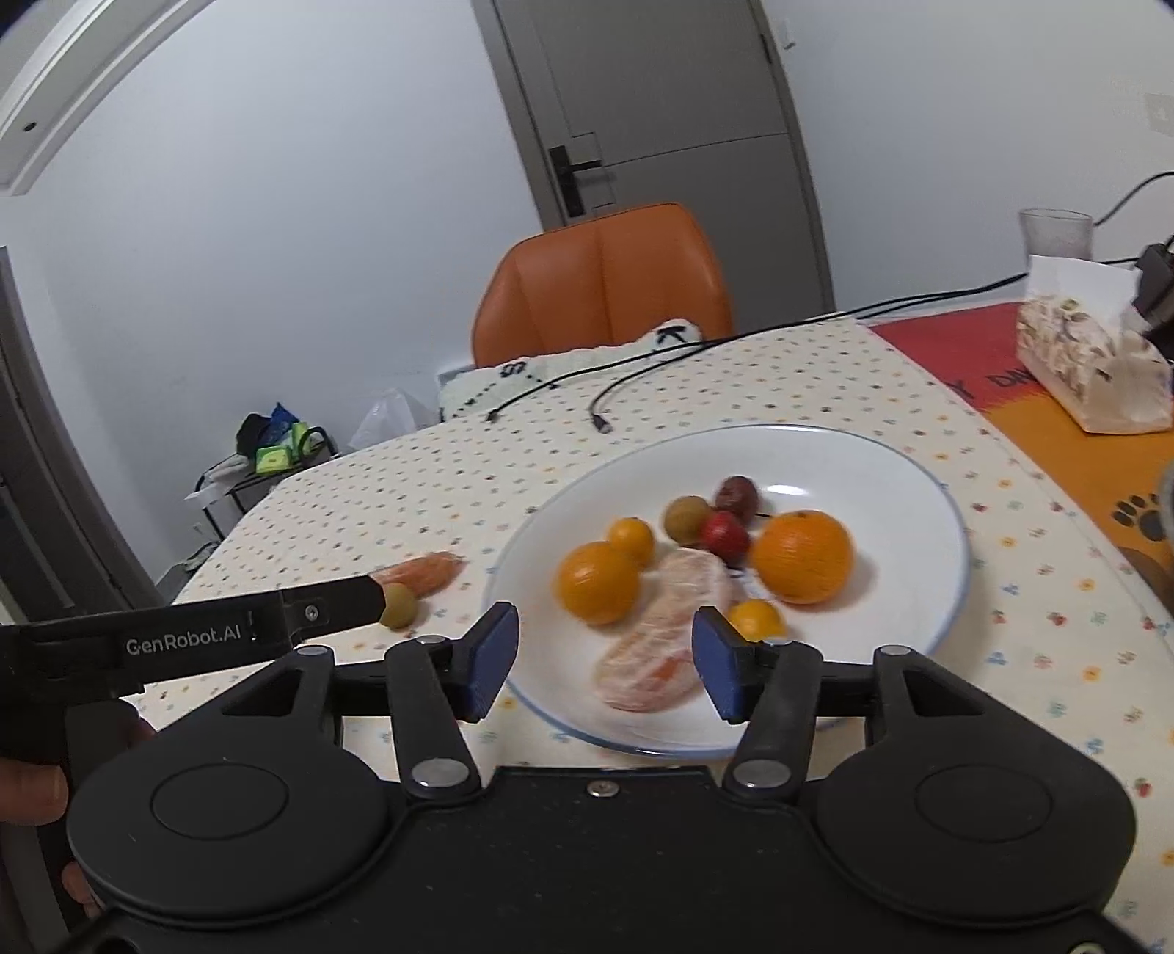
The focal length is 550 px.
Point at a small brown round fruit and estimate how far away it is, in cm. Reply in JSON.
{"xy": [687, 514], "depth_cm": 26.6}
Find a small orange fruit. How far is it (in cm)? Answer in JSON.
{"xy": [800, 558], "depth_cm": 20.6}
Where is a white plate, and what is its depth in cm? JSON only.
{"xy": [907, 588], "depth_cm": 19.1}
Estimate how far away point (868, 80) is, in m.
0.908
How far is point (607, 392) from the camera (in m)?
0.529
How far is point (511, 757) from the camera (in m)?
0.199
